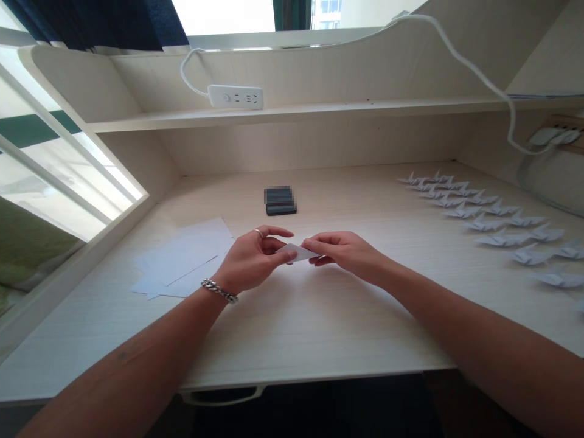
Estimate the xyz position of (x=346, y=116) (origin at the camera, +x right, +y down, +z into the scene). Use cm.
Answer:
(16.1, -40.1, 56.8)

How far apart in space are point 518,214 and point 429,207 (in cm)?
15.0

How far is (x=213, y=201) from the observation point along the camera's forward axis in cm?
52.3

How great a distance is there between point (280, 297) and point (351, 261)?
136 millimetres

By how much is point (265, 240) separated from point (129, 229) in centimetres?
35.5

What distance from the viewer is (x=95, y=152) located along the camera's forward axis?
1.560 ft

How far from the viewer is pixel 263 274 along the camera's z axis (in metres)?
0.226

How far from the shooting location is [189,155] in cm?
62.3

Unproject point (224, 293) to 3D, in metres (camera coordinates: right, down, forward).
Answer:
(-0.076, 0.113, 0.216)

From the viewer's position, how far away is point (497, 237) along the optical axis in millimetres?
357

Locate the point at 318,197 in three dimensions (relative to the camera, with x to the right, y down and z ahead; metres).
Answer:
(0.075, -0.083, 0.547)

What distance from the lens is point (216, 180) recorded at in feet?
2.102

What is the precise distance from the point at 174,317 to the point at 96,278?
9.45 inches

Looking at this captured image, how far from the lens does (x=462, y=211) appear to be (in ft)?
1.366

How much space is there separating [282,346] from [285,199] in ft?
1.241

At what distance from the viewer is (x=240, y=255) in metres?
0.235

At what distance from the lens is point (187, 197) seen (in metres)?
0.544

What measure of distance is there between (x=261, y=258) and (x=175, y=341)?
0.434 ft
